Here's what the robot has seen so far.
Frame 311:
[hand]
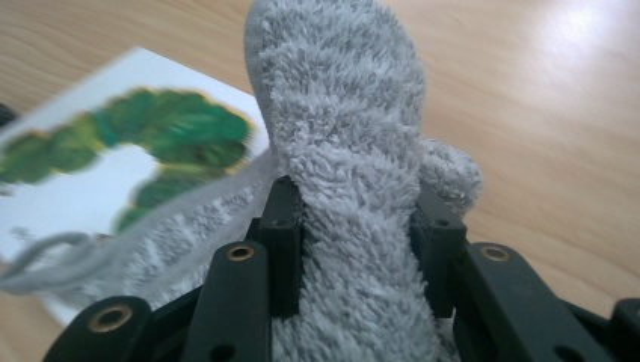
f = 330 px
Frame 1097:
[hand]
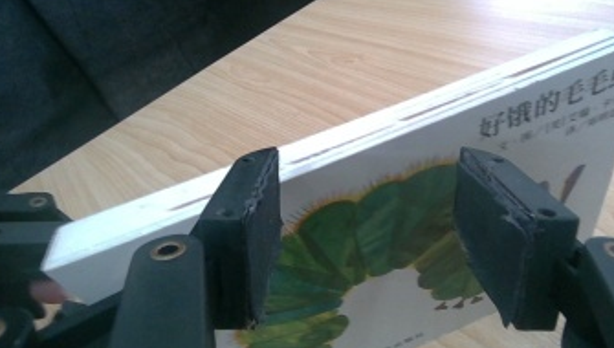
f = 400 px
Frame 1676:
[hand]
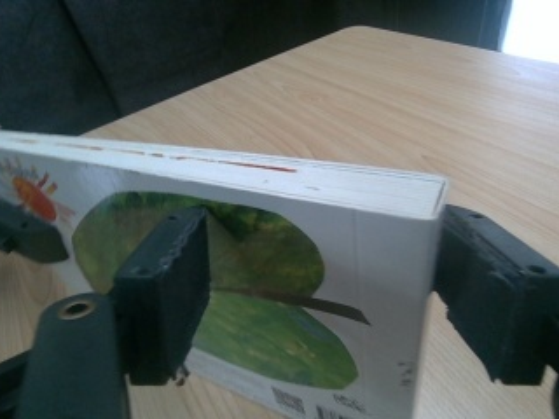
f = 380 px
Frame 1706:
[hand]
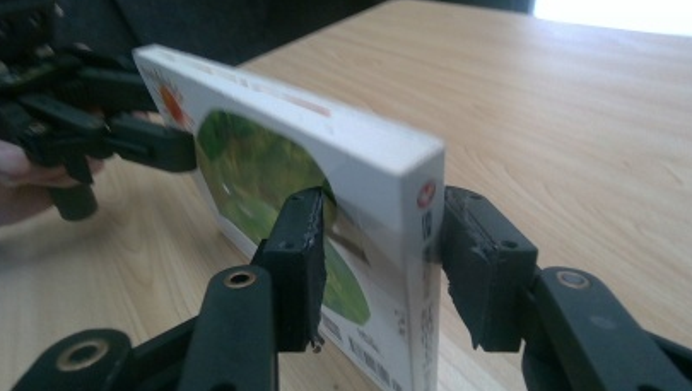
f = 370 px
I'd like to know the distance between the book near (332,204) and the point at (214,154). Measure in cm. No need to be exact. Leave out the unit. 10
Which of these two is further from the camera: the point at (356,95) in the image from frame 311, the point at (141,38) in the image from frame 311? point at (141,38) in the image from frame 311
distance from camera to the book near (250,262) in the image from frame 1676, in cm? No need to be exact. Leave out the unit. 10
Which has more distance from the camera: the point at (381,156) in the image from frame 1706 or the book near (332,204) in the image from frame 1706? book near (332,204) in the image from frame 1706
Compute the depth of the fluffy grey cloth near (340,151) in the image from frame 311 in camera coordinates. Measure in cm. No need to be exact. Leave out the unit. 9
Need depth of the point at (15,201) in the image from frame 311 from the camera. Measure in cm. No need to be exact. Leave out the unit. 15
